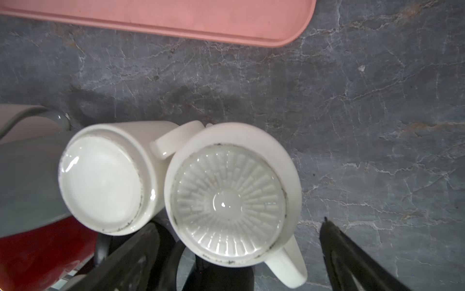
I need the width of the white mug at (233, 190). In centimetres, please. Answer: approx. 7.6 centimetres
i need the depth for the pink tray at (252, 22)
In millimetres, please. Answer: approx. 165 millimetres
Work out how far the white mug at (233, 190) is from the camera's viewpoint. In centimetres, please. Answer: approx. 8.9 centimetres
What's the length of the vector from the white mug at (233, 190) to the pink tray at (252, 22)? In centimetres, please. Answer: approx. 15.7 centimetres
